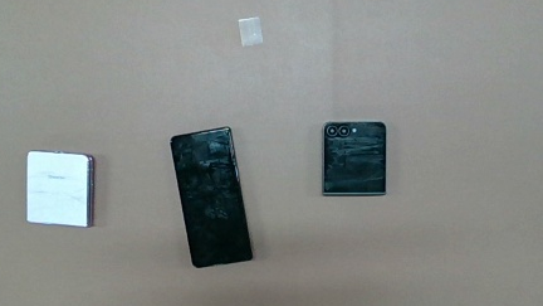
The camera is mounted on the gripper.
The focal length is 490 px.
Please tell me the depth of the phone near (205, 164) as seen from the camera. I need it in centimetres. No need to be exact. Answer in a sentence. Seen from the camera, the phone near (205, 164) lies at a depth of 56 centimetres.
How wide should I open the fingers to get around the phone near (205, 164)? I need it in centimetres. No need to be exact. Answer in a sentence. The phone near (205, 164) has a width of 7 centimetres.
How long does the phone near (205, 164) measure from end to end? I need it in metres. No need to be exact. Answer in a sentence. Measured end to end, the phone near (205, 164) is approximately 0.16 metres.
